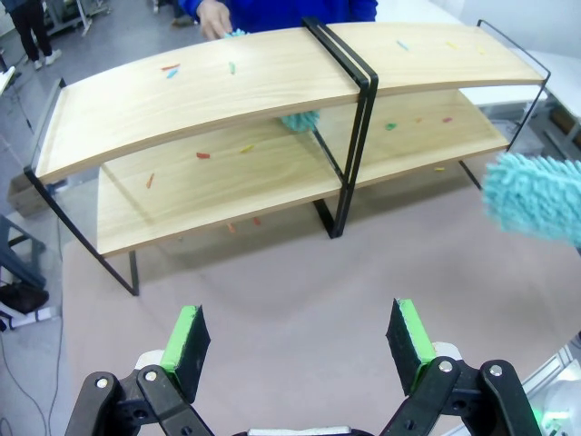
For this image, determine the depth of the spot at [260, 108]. 344 millimeters.
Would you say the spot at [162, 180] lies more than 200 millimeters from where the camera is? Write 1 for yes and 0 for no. 1
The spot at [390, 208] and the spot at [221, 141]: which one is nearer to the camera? The spot at [221, 141].
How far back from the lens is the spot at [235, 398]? 489 millimeters.
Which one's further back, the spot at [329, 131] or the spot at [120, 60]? The spot at [120, 60].
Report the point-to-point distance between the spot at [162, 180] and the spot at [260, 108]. 261 millimeters.
